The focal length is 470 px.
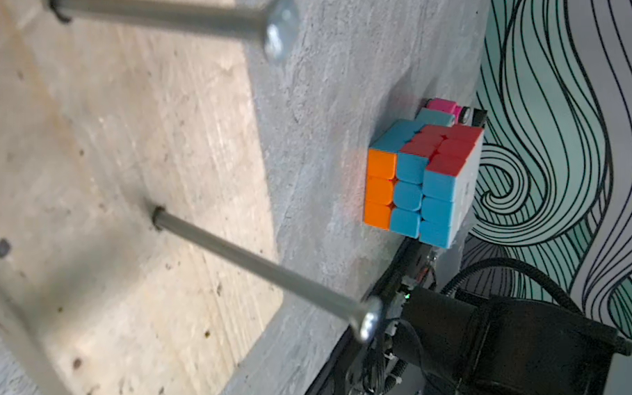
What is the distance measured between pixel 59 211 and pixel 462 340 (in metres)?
0.372

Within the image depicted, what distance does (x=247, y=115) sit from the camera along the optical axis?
4.80 inches

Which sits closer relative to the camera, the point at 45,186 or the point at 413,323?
the point at 45,186

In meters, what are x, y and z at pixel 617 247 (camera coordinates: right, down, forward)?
(0.344, 0.056, 0.675)

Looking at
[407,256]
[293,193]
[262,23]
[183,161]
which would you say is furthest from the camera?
[407,256]

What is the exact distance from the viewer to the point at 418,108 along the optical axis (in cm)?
39.6

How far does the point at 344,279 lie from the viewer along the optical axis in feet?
1.128

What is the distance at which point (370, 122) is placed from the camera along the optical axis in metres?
0.313

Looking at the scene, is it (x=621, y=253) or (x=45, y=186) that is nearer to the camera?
(x=45, y=186)

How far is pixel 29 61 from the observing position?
6.6 cm

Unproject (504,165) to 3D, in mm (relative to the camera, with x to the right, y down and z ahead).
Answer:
(228, -38, 686)

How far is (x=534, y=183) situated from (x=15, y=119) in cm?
68.9

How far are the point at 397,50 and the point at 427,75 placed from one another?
8.2 centimetres

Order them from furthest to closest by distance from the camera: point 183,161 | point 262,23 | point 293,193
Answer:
point 293,193, point 183,161, point 262,23

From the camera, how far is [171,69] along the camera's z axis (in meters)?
0.094

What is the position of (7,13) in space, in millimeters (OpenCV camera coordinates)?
(-46, -26, 61)

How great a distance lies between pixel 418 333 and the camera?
16.11 inches

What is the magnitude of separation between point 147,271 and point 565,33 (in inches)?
23.37

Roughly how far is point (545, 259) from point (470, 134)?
45.4 centimetres

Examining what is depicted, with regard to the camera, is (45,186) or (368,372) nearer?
(45,186)

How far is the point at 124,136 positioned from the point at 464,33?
432mm

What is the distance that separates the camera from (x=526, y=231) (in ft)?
2.360

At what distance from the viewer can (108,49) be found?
78 millimetres
